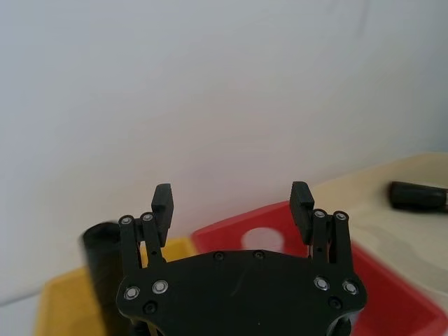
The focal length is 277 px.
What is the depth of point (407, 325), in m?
0.278
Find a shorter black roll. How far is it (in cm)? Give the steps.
Position in the image: (418, 196)
Edge pixels: (415, 212), (419, 184)
Size in pixels = √((419 - 415)² + (212 - 184)²) = 28 px
Real size ≈ 5.8 cm
Depth = focal length · real size / size in pixels = 277 · 5.8 / 28 = 57.4 cm
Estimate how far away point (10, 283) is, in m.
0.369
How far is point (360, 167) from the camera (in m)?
0.614
